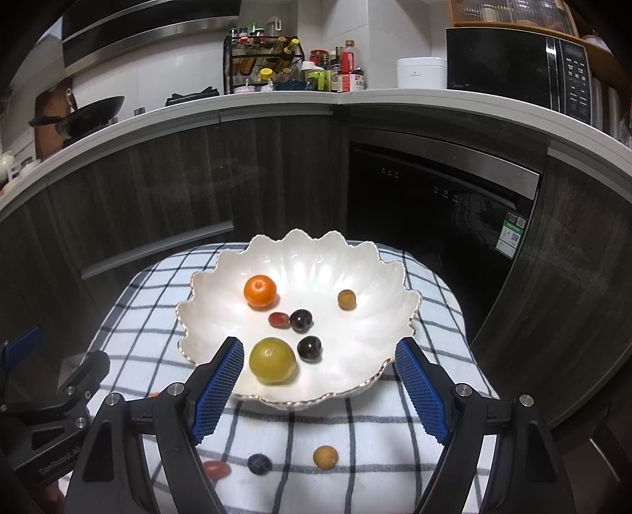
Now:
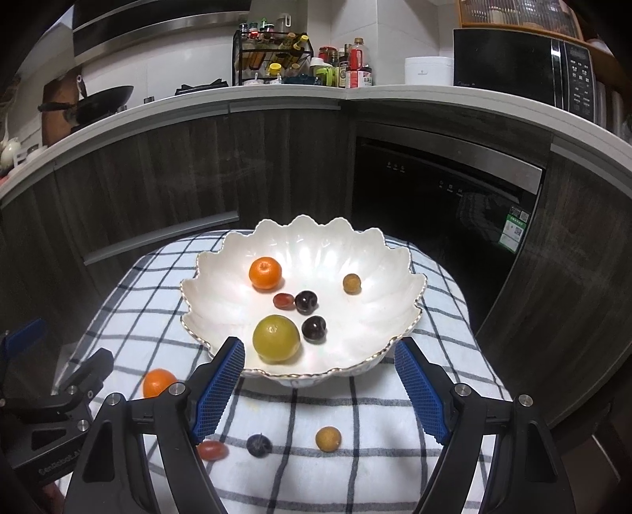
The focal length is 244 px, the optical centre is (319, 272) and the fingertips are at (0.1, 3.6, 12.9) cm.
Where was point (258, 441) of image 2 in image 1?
[259, 460]
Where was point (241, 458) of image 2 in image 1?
[242, 476]
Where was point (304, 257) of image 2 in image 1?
[299, 273]
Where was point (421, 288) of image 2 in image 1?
[415, 305]
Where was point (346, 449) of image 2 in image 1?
[342, 466]
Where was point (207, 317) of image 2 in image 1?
[204, 338]
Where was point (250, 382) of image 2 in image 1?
[248, 404]
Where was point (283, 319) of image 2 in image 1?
[278, 341]
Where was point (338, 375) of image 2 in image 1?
[333, 398]
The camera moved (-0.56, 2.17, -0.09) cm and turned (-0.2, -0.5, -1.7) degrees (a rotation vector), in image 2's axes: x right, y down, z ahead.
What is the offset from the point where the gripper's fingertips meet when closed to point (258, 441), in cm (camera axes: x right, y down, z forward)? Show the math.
In image 1: (259, 460)
Lens distortion: too large to triangulate
Estimated depth ≈ 16.6 cm
Right of the camera ≈ -5.2 cm
Down from the camera ≈ 14.3 cm
Offset = (right, down, depth) − fingertips = (-5.2, 14.3, 16.6) − (0.1, 3.6, 12.9) = (-5.3, 10.7, 3.7) cm
If I closed now, would that point be between the fingertips? no
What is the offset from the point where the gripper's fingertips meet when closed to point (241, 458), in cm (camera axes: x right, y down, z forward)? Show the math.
In image 1: (242, 476)
Lens distortion: too large to triangulate
Estimated depth ≈ 16.0 cm
Right of the camera ≈ -6.9 cm
Down from the camera ≈ 16.3 cm
Offset = (right, down, depth) − fingertips = (-6.9, 16.3, 16.0) − (0.1, 3.6, 12.9) = (-7.0, 12.7, 3.1) cm
If I closed now, would that point be between the fingertips? no
